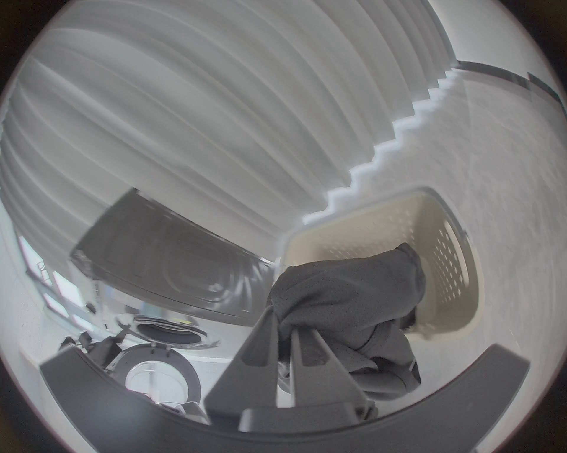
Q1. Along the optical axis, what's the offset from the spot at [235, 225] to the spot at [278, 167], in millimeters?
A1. -116 millimeters.

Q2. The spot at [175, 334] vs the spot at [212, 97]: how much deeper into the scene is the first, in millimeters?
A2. 163 millimeters.

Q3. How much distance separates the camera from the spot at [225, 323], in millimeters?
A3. 425 millimeters.

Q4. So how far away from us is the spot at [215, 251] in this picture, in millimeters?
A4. 609 millimeters.

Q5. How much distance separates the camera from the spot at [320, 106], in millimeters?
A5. 535 millimeters.

